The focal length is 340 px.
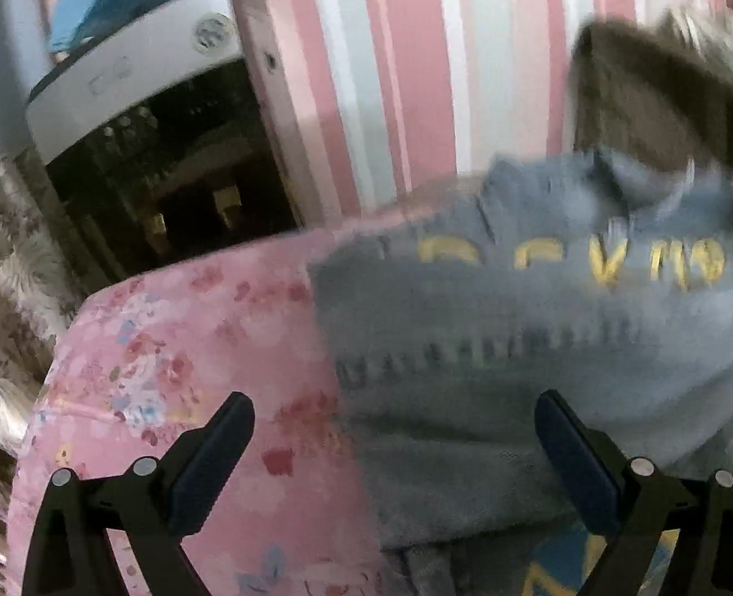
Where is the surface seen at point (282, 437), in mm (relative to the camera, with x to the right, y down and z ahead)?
(-45, 74, 169)

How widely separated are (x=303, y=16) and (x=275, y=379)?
667 millimetres

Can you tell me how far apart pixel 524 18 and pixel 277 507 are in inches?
34.24

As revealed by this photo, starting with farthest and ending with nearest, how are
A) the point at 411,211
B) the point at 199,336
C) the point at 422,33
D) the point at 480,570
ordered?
1. the point at 422,33
2. the point at 411,211
3. the point at 199,336
4. the point at 480,570

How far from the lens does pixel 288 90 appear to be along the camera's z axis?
0.604m

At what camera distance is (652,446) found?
0.101m

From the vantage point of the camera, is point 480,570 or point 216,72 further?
point 216,72

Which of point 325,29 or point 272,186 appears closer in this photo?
point 272,186

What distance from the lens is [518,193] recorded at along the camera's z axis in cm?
25.1

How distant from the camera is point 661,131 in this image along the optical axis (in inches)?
15.98

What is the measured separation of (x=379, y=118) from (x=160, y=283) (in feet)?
1.874

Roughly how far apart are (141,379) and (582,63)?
3.123ft

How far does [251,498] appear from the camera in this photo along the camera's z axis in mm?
146

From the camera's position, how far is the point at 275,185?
45.2 cm

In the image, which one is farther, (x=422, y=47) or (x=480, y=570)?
(x=422, y=47)

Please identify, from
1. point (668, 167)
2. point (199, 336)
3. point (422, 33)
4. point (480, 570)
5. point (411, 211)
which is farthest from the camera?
point (422, 33)

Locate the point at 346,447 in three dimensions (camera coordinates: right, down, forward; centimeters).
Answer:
(-1.1, 7.4, 16.0)

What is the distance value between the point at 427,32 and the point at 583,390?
0.706 meters

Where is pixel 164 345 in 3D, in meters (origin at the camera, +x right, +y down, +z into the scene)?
(-0.159, 0.036, 0.236)

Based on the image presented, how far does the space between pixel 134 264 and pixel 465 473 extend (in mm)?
589

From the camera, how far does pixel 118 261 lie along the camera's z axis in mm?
469

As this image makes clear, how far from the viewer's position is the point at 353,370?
0.491 ft

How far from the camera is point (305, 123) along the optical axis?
0.663 meters
